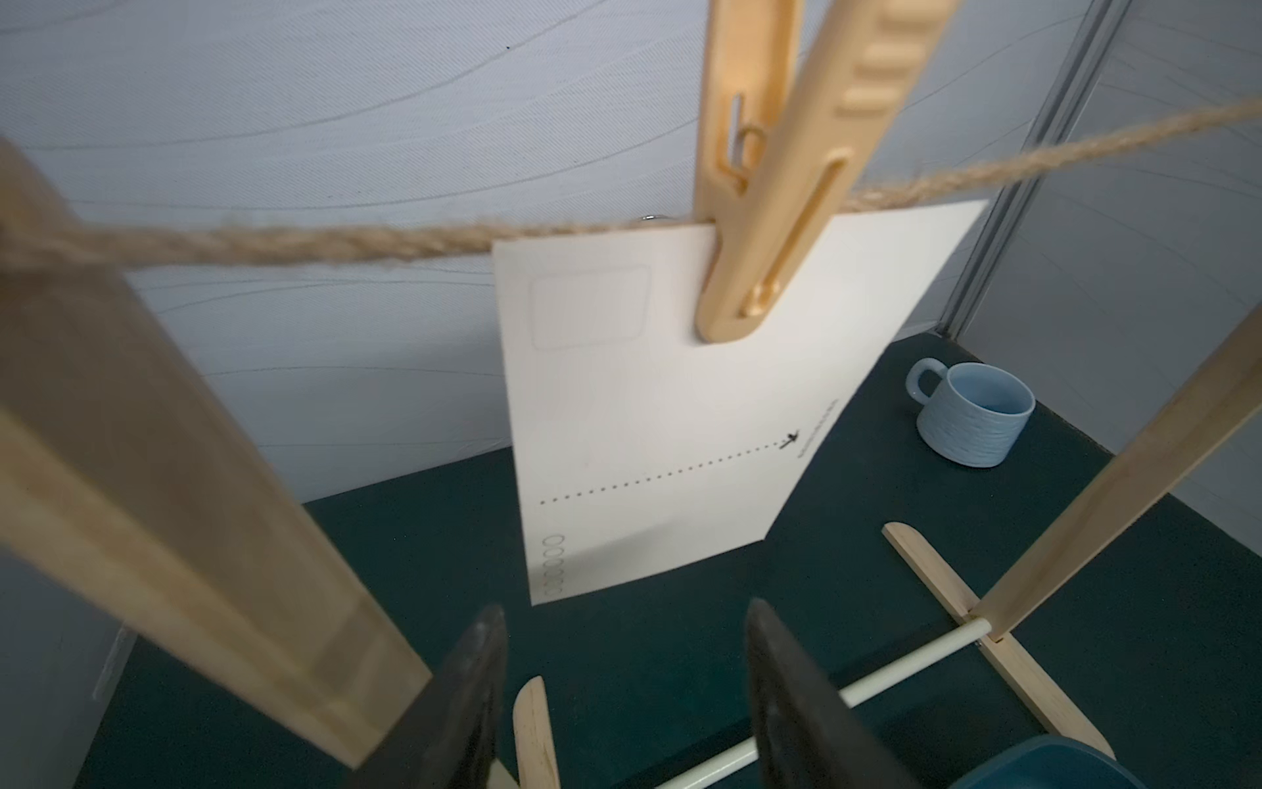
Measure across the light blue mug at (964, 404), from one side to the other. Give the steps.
True size ≈ 12.2 cm
Edges: (942, 455), (982, 364)
Size in pixels = sqrt((982 - 942)^2 + (455 - 364)^2) = 99 px
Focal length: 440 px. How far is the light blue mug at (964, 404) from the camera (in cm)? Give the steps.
Depth = focal length * true size / size in pixels = 440 * 12.2 / 99 = 54.2 cm
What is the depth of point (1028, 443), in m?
0.579
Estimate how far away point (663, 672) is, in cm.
40.8
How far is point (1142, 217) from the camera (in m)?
0.540
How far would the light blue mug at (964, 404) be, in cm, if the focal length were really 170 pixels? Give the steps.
Depth = focal length * true size / size in pixels = 170 * 12.2 / 99 = 20.9 cm
